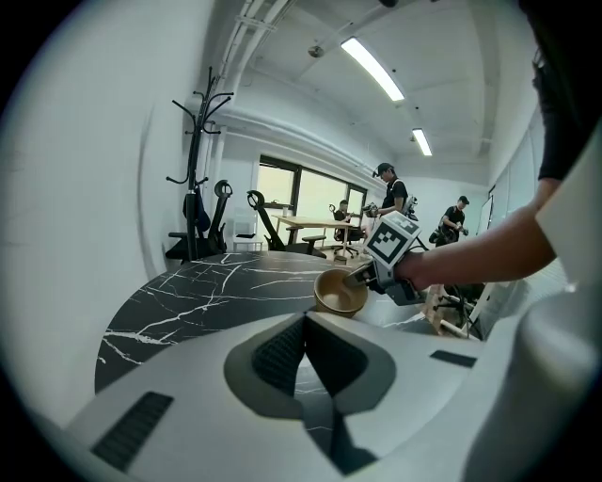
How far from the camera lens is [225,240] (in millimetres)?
2107

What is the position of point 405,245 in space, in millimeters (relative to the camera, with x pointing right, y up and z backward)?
(164, -6, -190)

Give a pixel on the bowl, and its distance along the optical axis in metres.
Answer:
(339, 294), 0.341 metres

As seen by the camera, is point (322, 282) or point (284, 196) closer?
point (322, 282)

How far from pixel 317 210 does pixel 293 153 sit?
4.562 ft

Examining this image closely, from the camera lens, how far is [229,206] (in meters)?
2.031

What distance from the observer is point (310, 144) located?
205.9 centimetres

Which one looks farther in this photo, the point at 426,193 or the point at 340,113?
the point at 426,193

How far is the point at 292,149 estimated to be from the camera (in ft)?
7.473

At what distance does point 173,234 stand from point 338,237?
2970 mm

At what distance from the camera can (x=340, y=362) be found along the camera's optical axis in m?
0.067

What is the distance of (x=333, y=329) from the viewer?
7.7cm

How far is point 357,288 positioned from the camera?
1.036 feet

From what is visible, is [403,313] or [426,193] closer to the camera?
[403,313]

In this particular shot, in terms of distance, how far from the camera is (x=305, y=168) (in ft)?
9.318

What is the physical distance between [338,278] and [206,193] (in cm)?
202.7

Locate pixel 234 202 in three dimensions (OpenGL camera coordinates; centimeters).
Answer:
(-102.5, 60.2, -205.9)

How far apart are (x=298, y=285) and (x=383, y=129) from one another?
14.359 ft
